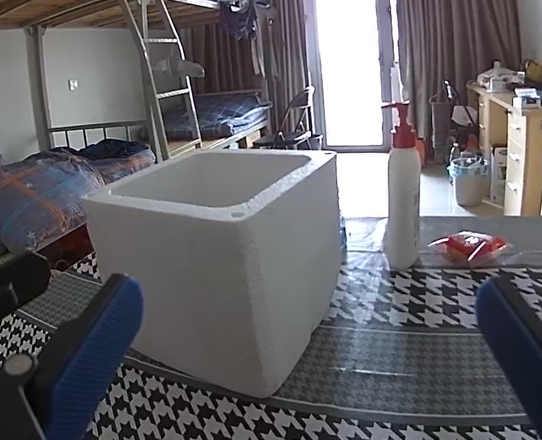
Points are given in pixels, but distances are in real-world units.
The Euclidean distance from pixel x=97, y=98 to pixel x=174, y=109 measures 89 centimetres.
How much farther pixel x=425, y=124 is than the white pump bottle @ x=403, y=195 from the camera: 313 centimetres.
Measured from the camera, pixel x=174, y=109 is 367 centimetres away.
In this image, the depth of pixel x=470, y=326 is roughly 35 centimetres.
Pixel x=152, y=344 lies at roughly 35 centimetres from the camera.
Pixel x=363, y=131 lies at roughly 400 centimetres from the camera.
